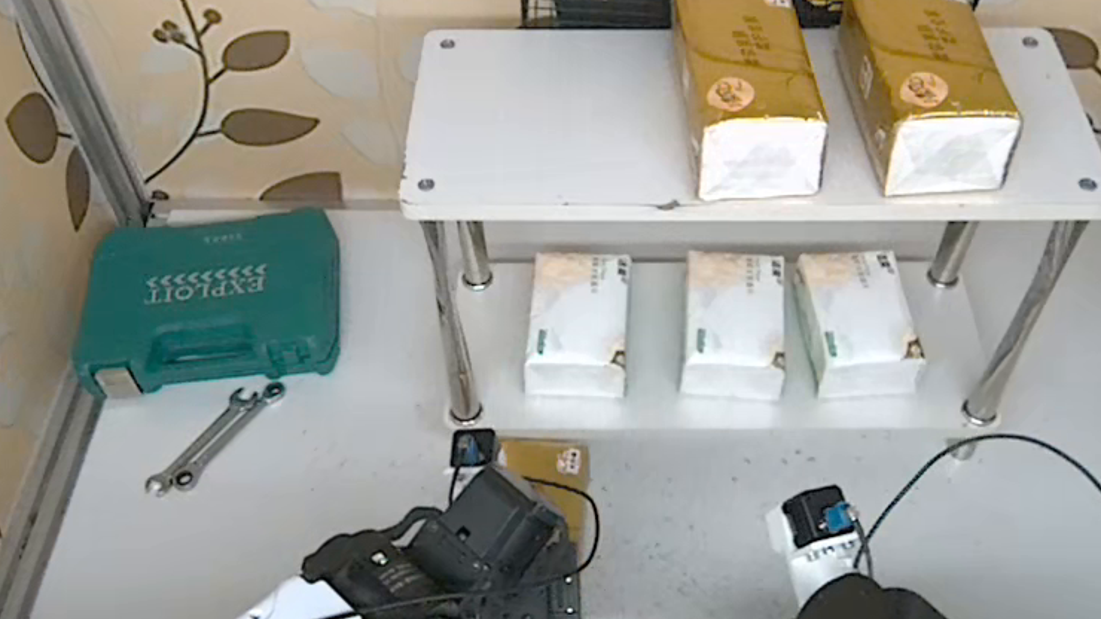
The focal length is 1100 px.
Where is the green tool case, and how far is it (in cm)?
(252, 296), 108.8 cm
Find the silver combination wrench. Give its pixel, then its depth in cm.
(179, 476), 101.2 cm
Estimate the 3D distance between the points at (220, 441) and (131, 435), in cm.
9.0
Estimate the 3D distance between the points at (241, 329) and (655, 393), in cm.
40.7
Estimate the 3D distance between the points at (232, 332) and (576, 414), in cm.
35.1
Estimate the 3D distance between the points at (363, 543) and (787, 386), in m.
0.486
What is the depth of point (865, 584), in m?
0.559
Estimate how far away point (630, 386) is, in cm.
98.7
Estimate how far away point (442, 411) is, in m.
0.986
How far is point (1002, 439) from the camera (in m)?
0.635
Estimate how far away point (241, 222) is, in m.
1.157
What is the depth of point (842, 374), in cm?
96.3
